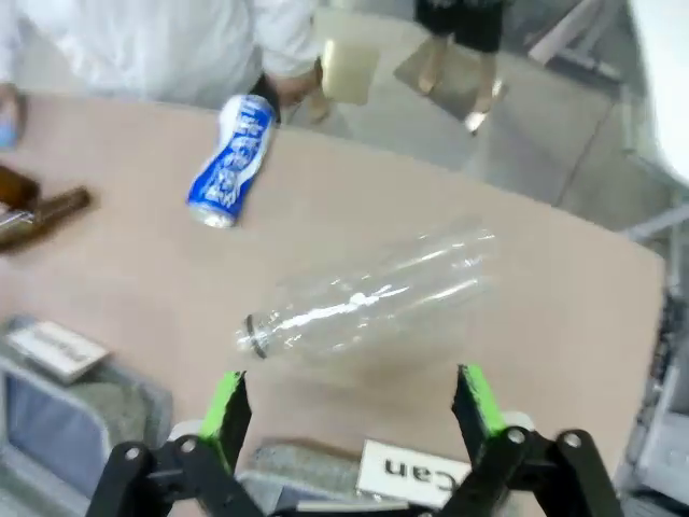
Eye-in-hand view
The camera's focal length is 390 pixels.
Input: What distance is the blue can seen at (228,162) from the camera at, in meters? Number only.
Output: 0.359
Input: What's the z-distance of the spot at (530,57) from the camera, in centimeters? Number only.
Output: 135.8
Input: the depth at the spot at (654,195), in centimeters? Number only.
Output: 123.6
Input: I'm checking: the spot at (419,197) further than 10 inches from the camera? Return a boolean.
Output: True
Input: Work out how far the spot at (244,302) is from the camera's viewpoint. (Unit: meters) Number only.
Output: 0.376
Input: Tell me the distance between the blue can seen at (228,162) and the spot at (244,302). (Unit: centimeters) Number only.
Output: 13.9
